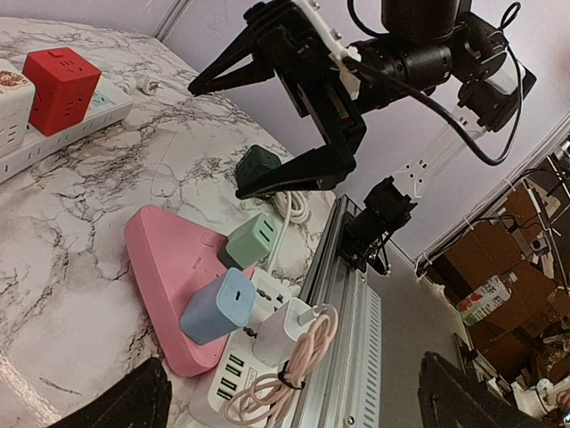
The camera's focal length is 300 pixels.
Q: How big is the sideways gap from the hand to the metal rail at (356, 339), and which way?
A: right 8.7 centimetres
Q: Could you tell me how far to the left or right the white charger at (289, 332) is from the fingers?
A: left 0.2 centimetres
Q: What depth does the camera see the metal rail at (356, 339) at?
A: roughly 37.7 centimetres
